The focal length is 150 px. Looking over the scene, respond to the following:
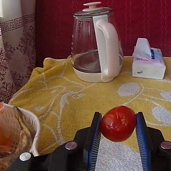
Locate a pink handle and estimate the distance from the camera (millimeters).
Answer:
(110,50), 317 millimeters

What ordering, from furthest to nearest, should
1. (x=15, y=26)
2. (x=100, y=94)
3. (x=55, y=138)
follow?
1. (x=15, y=26)
2. (x=100, y=94)
3. (x=55, y=138)

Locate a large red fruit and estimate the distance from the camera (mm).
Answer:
(118, 123), 105 mm

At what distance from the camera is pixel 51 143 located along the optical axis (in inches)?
9.89

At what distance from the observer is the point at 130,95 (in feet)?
1.106

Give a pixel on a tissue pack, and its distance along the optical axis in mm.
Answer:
[148, 62], 385 mm

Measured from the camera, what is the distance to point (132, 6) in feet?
2.400

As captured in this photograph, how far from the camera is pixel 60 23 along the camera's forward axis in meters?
0.857

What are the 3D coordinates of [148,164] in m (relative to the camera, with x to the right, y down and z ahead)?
(0.029, 0.041, 0.065)

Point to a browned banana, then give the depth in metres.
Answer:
(25,134), 0.215 metres

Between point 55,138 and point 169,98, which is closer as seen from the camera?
point 55,138

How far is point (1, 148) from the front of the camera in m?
0.209

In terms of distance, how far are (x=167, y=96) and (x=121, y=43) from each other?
0.566 meters

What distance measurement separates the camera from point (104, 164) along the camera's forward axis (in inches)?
8.35

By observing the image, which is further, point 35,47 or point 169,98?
point 35,47

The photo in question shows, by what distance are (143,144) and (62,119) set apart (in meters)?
0.236

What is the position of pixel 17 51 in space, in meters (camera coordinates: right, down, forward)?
(-0.353, -0.165, 0.712)

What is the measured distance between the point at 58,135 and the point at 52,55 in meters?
0.742

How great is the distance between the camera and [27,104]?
0.347m

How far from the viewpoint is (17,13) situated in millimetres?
647

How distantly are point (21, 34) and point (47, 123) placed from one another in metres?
0.585
